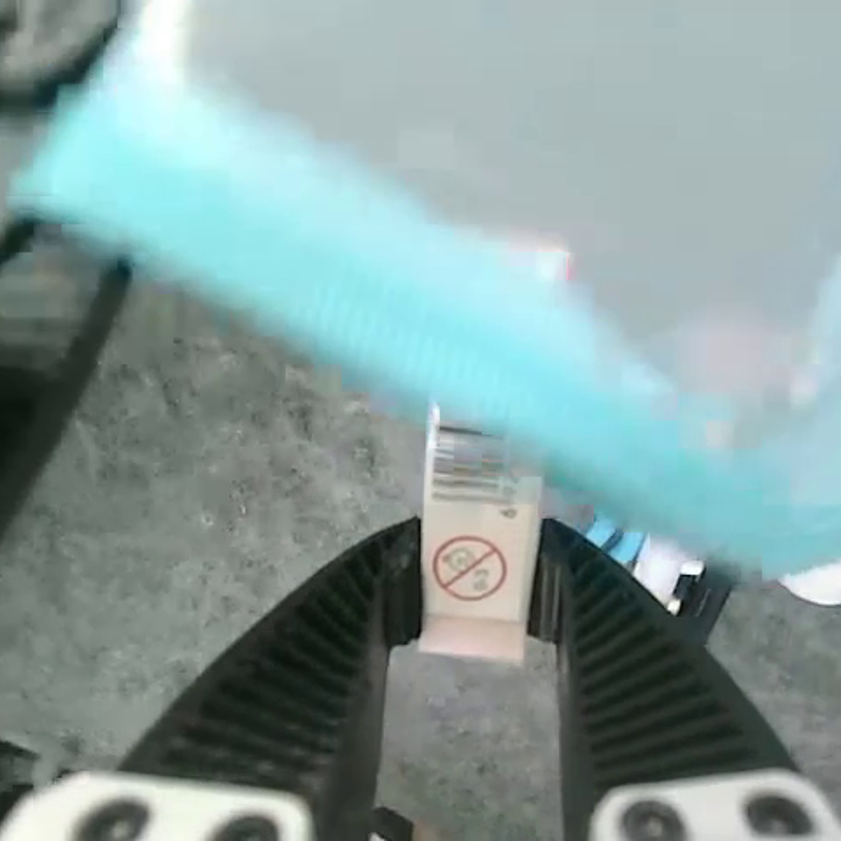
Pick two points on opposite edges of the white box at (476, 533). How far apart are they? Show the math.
Real size ≈ 1.7 cm
Edge pixels: (423, 530), (538, 537)
Apparent size = √((538 − 423)² + (537 − 530)²) = 115 px
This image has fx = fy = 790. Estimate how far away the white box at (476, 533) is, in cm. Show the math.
Distance from the camera = focal length × real size / apparent size = 790 × 1.7 / 115 = 11.7 cm
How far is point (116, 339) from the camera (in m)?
0.193
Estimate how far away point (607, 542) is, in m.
0.211
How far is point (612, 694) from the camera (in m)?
0.092
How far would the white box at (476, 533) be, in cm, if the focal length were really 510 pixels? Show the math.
Distance from the camera = focal length × real size / apparent size = 510 × 1.7 / 115 = 7.5 cm
